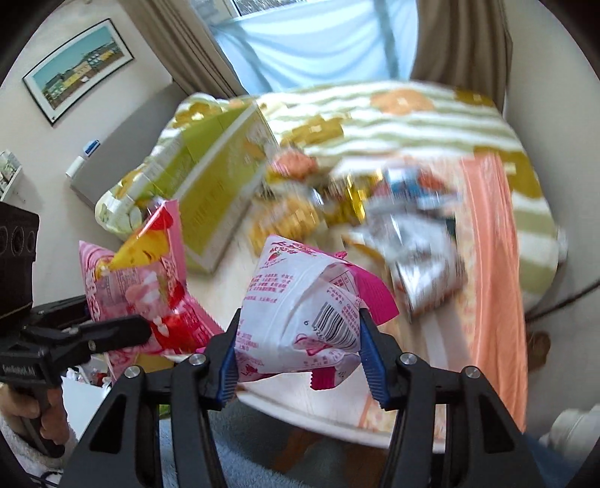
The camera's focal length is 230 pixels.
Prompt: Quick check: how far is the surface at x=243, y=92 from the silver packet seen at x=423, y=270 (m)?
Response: around 1.58 m

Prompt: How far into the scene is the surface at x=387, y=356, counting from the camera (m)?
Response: around 0.08 m

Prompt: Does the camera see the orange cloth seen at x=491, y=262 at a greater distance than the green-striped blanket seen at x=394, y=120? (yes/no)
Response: no

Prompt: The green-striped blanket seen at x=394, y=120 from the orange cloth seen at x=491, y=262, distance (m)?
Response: around 0.66 m

